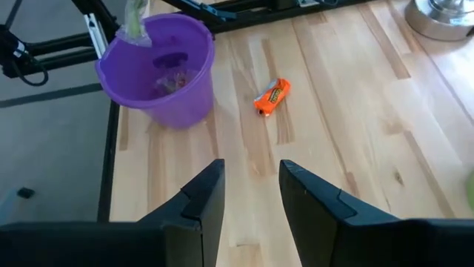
### I'd like to know the width of the orange-wrapped candy. Answer in cm.
approx. 3.2 centimeters

